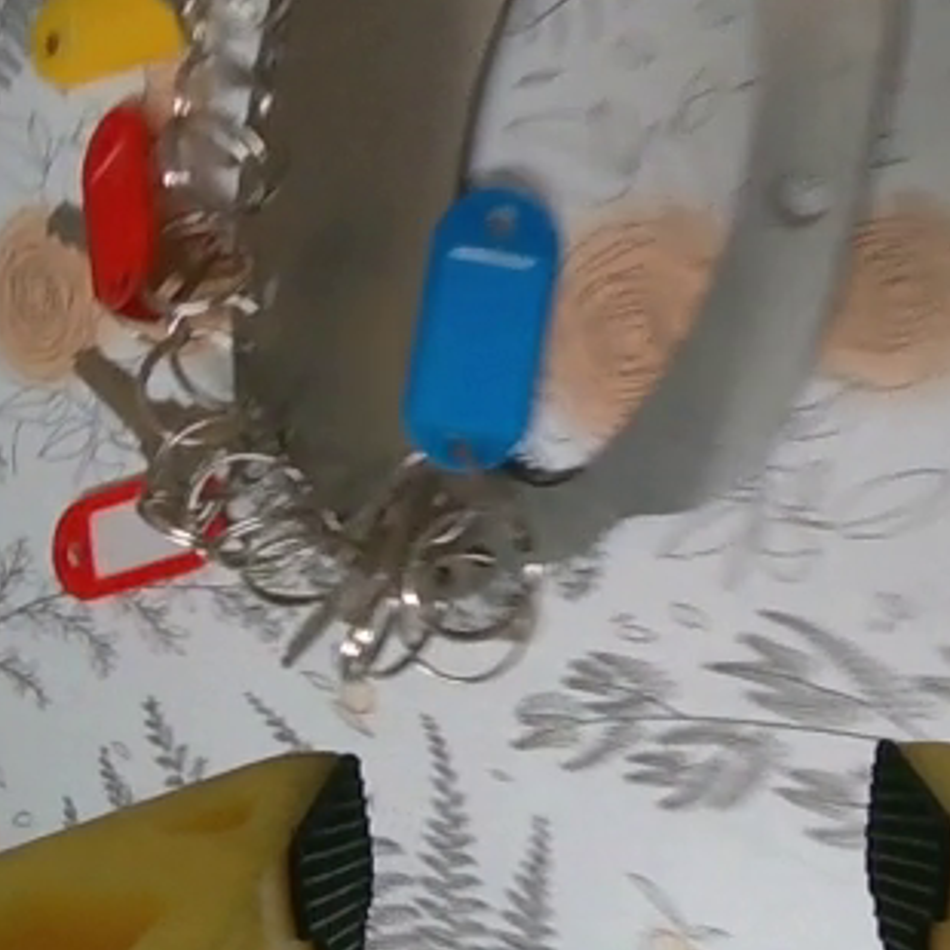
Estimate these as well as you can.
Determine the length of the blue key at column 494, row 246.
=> approx. 0.050 m
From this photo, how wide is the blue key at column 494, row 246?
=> approx. 0.022 m
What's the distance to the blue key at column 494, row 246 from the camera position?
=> approx. 0.205 m
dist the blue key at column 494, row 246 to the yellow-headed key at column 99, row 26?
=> approx. 0.108 m
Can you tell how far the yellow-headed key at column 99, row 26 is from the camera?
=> approx. 0.248 m
